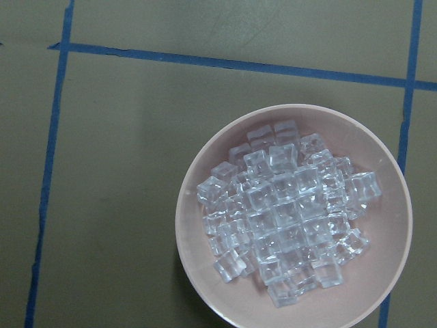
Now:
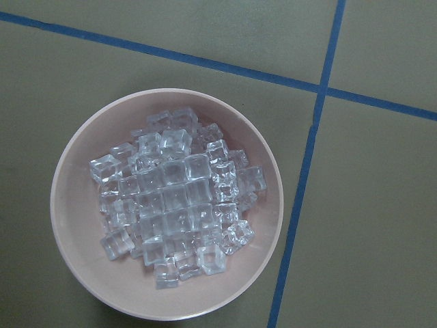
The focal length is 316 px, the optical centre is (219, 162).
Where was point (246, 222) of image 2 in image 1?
[358, 230]
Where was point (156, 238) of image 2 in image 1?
[271, 256]
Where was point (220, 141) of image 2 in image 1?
[325, 150]
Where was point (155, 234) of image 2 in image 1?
[269, 252]
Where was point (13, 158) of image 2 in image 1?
[106, 188]
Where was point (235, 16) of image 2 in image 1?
[312, 19]
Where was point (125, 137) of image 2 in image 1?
[224, 156]
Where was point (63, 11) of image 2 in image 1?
[139, 35]
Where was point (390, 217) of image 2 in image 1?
out of view
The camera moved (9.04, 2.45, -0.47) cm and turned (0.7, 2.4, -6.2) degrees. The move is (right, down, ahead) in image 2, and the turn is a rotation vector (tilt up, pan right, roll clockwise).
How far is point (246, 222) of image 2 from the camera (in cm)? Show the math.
Match in image 1: (358, 230)
Lens distortion: small
With the camera's turn undone = (358, 230) rotated by (-0.7, -2.4, 6.2) degrees = (335, 247)
Parallax in x = 335 - 246 = 89 px
Pixels from centre = 335 - 219 = 116 px
Depth = (focal length × move right - pixels from centre × move ahead) / parallax = (316 × 9.04 - 116 × (-0.47)) / 89 = (2856.64 - (-54.52)) / 89 = 2911.16 / 89 = 32.7 cm
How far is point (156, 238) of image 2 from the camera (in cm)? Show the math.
Match in image 1: (271, 256)
Lens distortion: small
With the camera's turn undone = (271, 256) rotated by (-0.7, -2.4, 6.2) degrees = (247, 264)
Parallax in x = 247 - 156 = 91 px
Pixels from centre = 247 - 219 = 28 px
Depth = (focal length × move right - pixels from centre × move ahead) / parallax = (316 × 9.04 - 28 × (-0.47)) / 91 = (2856.64 - (-13.16)) / 91 = 2869.8 / 91 = 31.5 cm
